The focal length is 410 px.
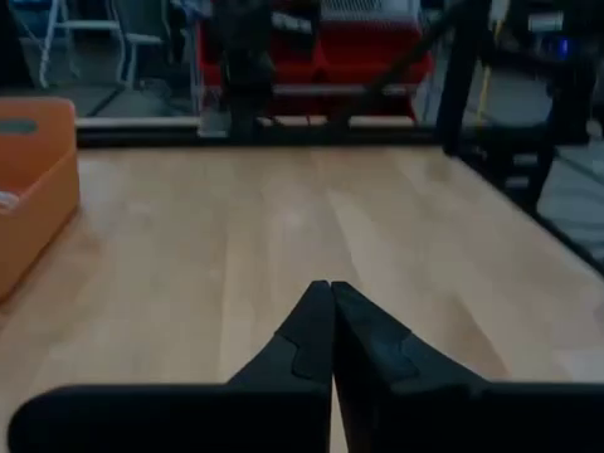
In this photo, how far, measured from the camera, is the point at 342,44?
2.005 m

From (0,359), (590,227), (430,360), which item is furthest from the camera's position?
(590,227)

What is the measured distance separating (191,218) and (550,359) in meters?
0.396

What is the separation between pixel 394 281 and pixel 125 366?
0.256 m

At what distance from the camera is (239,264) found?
0.423m

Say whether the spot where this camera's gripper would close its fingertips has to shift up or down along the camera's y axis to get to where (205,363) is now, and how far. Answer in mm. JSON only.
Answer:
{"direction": "down", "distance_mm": 85}

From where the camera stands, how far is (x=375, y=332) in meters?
0.074

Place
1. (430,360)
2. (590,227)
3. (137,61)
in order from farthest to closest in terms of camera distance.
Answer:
(137,61) → (590,227) → (430,360)

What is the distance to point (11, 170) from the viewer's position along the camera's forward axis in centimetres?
43.9

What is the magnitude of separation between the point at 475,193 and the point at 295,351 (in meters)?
0.601

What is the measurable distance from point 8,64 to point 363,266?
13.916ft

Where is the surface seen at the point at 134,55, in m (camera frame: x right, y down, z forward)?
(-1.153, -1.170, 2.763)

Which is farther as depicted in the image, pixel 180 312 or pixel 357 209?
pixel 357 209

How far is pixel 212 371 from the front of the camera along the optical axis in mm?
303

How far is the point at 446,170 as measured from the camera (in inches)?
26.62

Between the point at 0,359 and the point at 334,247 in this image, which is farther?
the point at 334,247

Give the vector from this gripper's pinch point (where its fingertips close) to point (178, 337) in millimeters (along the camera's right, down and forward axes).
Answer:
(-110, 72, 222)

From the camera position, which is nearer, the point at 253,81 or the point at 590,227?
the point at 253,81

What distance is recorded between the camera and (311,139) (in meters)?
0.736

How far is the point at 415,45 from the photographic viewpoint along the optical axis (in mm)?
673

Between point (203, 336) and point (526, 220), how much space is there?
44.0 centimetres

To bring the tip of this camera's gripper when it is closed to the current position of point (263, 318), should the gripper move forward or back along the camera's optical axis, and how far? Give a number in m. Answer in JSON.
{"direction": "forward", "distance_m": 0.247}

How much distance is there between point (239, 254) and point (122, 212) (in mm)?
180

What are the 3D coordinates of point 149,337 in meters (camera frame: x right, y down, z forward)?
(-0.125, 0.091, 0.329)

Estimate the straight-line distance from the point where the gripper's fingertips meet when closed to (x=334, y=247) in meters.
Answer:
0.352

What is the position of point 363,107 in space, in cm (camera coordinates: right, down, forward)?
(10.6, -20.7, 71.5)

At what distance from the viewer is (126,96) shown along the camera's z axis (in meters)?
3.439
